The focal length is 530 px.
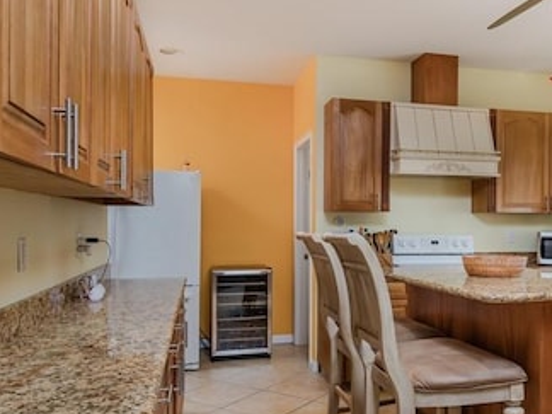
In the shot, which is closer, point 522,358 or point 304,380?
point 522,358

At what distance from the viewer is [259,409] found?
3497 millimetres

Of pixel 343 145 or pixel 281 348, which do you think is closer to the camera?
pixel 343 145

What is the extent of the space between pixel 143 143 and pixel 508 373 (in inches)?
90.6

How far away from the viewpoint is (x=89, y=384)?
1253mm

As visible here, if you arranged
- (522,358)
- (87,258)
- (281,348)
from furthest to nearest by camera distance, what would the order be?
(281,348), (87,258), (522,358)

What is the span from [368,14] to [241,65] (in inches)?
62.9

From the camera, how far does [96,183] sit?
1.67 m

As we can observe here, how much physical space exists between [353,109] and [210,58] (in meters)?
1.39

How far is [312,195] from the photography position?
451 centimetres

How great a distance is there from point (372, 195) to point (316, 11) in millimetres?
1403

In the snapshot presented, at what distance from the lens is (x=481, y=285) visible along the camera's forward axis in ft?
6.29

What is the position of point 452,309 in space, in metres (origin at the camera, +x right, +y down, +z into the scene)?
(0.85, 0.49, 2.45)

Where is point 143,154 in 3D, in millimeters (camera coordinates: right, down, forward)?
(-730, -292, 3204)

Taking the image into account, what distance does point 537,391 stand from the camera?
1.75m

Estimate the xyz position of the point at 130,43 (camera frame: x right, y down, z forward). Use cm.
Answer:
(-62, -71, 251)

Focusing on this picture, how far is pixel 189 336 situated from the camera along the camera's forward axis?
4.57m

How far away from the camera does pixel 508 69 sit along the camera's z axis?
4681mm

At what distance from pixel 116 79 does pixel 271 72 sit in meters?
3.10

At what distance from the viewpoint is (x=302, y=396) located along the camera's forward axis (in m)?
3.74

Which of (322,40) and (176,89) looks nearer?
(322,40)

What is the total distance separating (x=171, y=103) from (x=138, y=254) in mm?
1604

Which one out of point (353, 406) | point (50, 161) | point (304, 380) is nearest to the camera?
point (50, 161)
